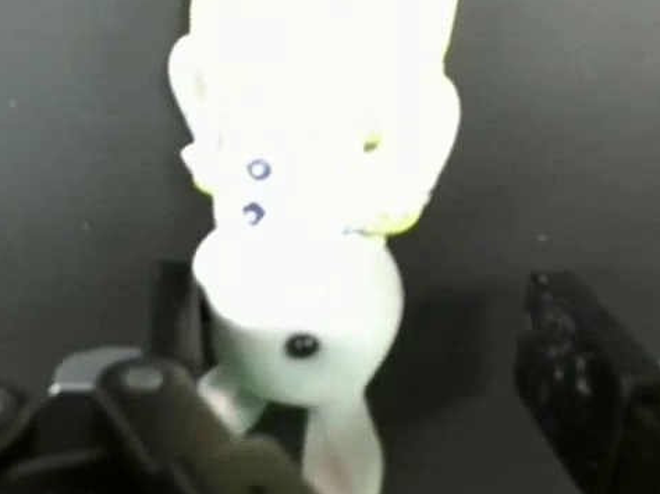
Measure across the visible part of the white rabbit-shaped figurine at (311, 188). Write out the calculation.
Actual size ≈ 3.7 cm
Opposite edges: (185, 162), (420, 212)
Size in pixels = √((420 − 185)² + (212 − 162)²) = 240 px
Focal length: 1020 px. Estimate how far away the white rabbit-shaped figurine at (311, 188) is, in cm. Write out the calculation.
Distance = focal length × actual size ÷ size in pixels = 1020 × 3.7 ÷ 240 = 15.7 cm
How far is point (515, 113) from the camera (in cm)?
17.2
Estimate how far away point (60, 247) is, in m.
0.177
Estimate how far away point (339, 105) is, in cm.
14.8
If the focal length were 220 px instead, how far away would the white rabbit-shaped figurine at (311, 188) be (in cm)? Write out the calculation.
Distance = focal length × actual size ÷ size in pixels = 220 × 3.7 ÷ 240 = 3.4 cm
